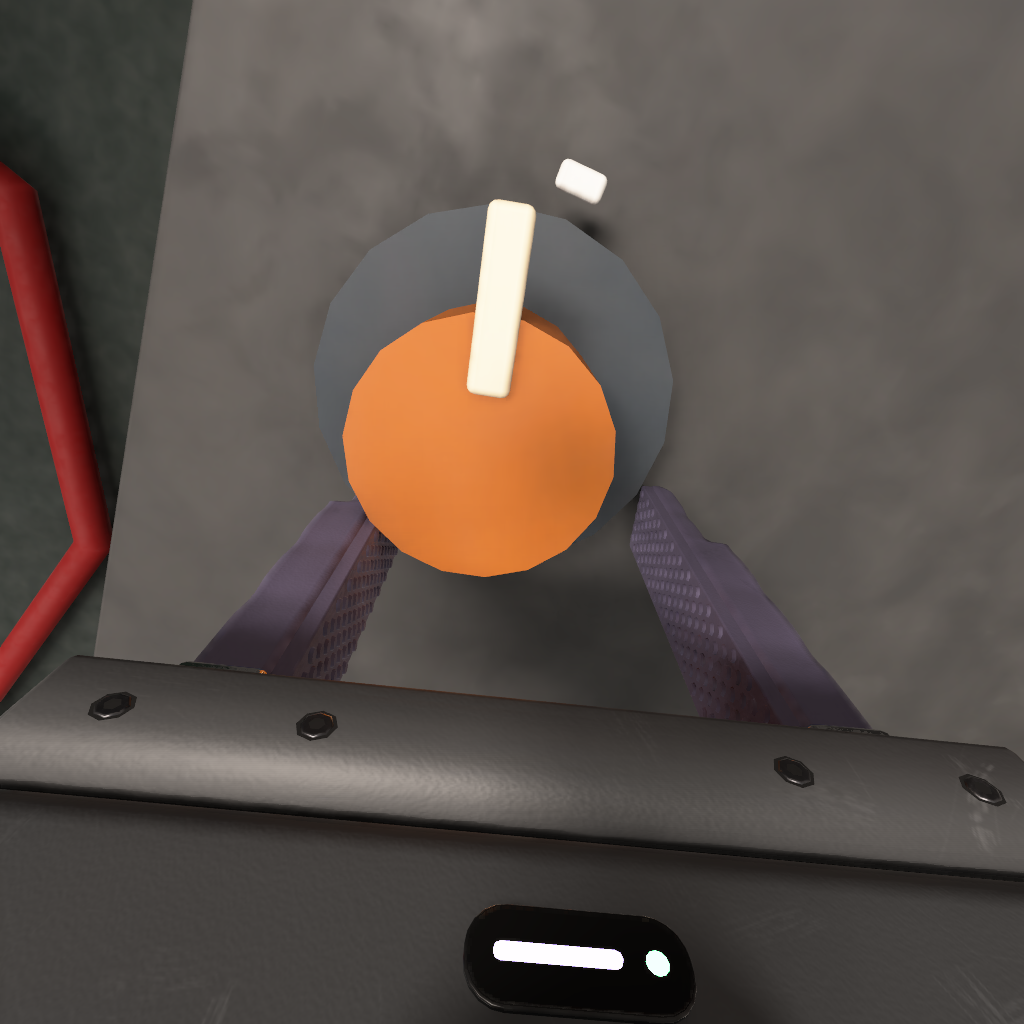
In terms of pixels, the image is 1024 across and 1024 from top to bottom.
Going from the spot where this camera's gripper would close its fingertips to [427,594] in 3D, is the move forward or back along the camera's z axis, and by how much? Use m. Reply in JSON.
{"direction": "forward", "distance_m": 0.047}

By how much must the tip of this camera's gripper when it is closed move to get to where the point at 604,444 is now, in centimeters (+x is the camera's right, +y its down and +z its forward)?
(1.8, -1.3, -7.0)

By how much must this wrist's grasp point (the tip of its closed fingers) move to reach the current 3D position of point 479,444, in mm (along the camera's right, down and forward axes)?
(-12, -13, -70)

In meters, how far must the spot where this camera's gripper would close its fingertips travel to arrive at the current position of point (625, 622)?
0.086

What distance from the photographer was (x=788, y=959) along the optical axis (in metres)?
0.050

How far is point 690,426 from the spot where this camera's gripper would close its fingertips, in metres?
0.073

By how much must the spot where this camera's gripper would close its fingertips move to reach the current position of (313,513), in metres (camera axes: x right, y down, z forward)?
(-0.087, 0.004, 0.034)

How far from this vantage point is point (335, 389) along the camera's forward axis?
0.194 m

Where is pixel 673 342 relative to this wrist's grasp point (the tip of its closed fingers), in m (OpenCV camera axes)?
(0.055, -0.059, 0.004)

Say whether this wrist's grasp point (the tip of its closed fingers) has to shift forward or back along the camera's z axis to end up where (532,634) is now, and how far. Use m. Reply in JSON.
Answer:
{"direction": "forward", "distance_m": 0.054}

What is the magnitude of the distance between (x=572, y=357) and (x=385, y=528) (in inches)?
2.47

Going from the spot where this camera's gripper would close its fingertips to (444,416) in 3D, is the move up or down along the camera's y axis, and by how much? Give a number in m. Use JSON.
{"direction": "up", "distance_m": 0.019}

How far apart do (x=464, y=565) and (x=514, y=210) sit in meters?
0.083

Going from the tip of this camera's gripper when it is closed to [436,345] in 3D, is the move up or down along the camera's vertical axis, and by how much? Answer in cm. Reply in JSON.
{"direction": "up", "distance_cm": 3.4}

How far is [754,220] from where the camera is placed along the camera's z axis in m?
0.196

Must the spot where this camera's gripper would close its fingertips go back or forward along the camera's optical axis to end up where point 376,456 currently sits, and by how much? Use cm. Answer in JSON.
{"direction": "back", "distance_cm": 6.8}

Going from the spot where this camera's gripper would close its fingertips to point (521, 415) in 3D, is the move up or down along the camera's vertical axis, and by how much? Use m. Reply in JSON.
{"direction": "up", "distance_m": 0.020}

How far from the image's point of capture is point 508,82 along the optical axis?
18.3cm

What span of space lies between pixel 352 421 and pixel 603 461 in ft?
0.199

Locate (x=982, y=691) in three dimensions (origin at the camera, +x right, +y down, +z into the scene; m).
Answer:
(0.218, 0.083, 0.269)
